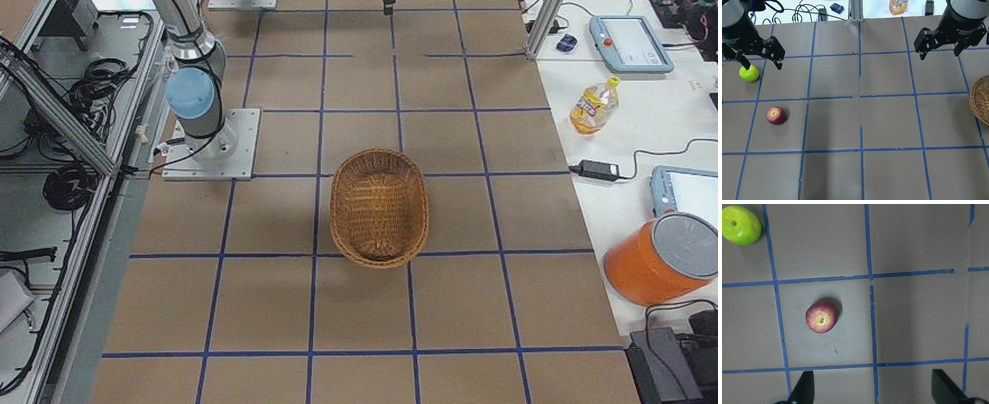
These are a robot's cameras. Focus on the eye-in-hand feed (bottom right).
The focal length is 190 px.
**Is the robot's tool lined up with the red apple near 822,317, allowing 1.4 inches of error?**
no

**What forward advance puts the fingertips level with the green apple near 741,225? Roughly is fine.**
Close to 27 centimeters.

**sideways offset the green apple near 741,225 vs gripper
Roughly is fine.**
26 centimeters left, more or less.

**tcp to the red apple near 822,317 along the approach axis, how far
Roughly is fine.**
About 28 centimeters, forward only.

